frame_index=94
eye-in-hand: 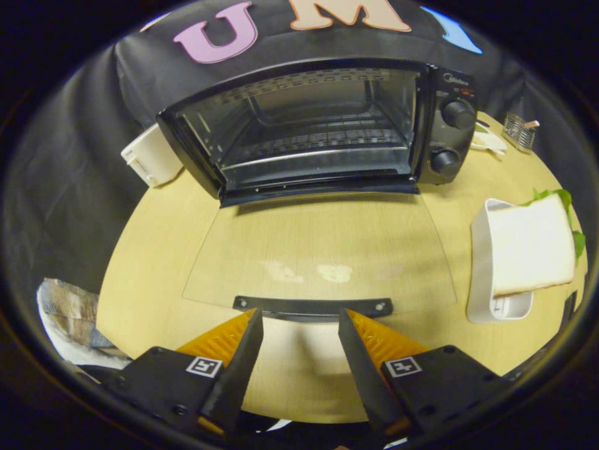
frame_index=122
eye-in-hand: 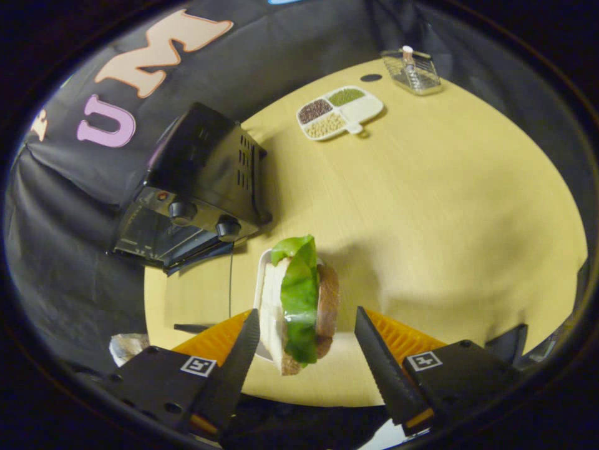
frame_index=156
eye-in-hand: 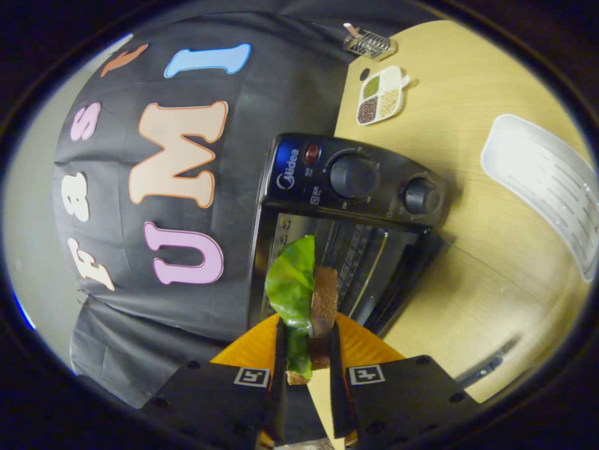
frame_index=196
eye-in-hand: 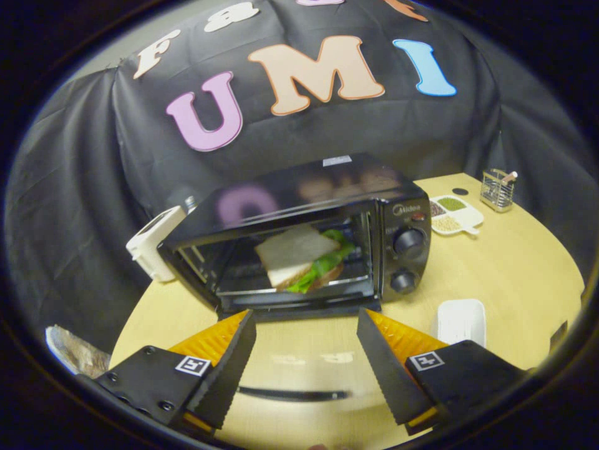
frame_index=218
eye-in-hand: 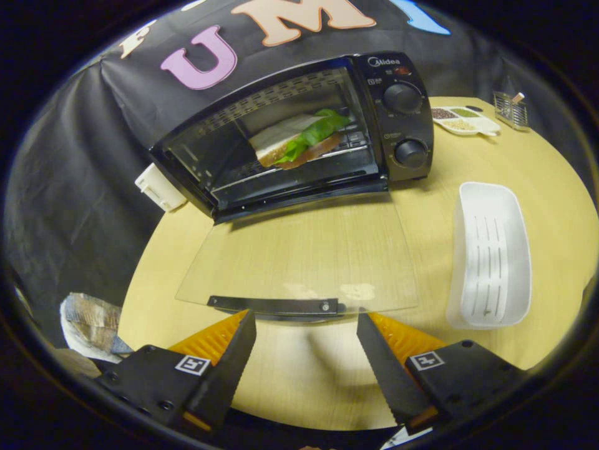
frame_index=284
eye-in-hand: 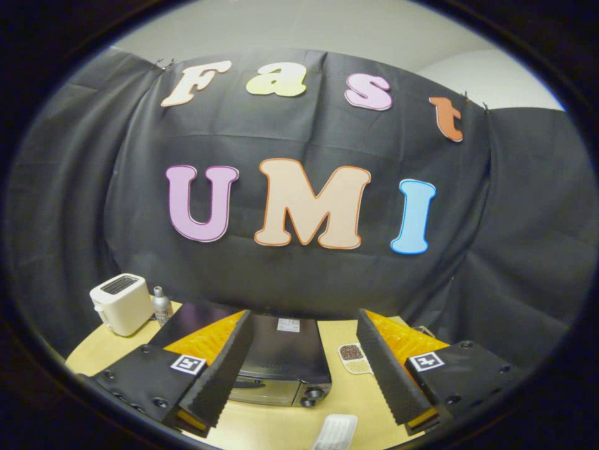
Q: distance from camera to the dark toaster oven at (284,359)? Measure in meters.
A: The camera depth at the dark toaster oven at (284,359) is 0.288m.
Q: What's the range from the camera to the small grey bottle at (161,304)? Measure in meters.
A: The distance from the camera to the small grey bottle at (161,304) comes out to 0.470m.
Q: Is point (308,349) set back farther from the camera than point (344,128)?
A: No.
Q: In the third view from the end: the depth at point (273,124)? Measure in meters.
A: Point (273,124) has a depth from the camera of 0.565m.
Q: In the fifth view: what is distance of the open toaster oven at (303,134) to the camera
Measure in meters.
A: Relative to the camera, the open toaster oven at (303,134) sits at a depth of 0.211m.
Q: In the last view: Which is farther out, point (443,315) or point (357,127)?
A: From the camera's viewpoint, the farther of point (443,315) and point (357,127) is point (443,315).
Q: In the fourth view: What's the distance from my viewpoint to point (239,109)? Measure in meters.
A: The depth of point (239,109) is 0.538m.
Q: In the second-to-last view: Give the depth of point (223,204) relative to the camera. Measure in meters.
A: As far as I can tell, point (223,204) is 0.313m from the camera.
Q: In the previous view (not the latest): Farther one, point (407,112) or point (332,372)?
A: Looking at point (407,112) and point (332,372), the one further back is point (407,112).
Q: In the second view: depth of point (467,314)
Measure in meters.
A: The estimated depth of point (467,314) from the camera is 0.132m.
